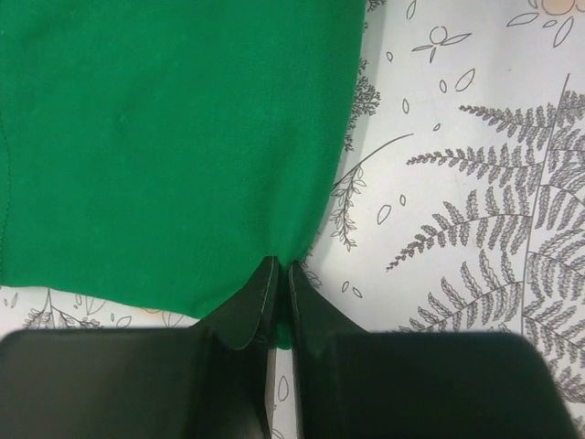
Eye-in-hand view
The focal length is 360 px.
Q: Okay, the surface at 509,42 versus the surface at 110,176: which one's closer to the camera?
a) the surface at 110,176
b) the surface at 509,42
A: b
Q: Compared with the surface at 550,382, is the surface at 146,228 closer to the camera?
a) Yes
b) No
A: b
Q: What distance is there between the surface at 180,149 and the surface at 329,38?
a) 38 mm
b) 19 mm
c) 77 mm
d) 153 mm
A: c
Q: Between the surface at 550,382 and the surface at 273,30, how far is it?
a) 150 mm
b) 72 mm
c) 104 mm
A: a
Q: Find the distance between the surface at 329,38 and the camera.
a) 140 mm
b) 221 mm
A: a
